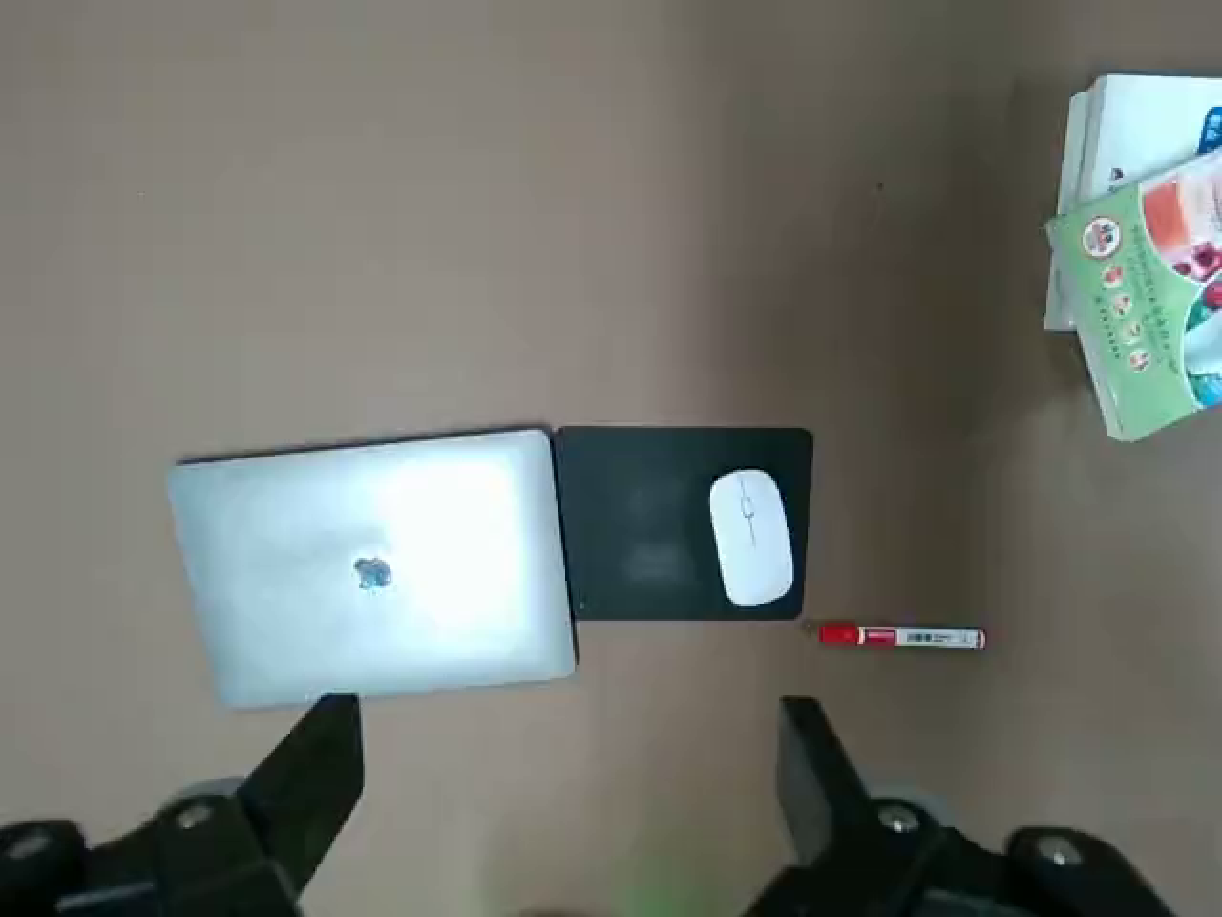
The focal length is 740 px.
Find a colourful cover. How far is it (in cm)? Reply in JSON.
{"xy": [1138, 249], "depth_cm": 52.6}
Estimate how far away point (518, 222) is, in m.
0.56
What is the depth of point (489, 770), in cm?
64.7
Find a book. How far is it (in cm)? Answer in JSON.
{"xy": [1135, 125], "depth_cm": 51.3}
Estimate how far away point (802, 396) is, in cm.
58.6
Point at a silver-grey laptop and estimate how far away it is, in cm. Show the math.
Pixel: (392, 568)
Endpoints: (192, 588), (562, 552)
Span in the image = √((562 − 192)² + (588 − 552)²) = 372 px
Physical span ≈ 30.4 cm
Distance from the camera = focal length × physical span / span in the image = 740 × 30.4 / 372 = 60.5 cm
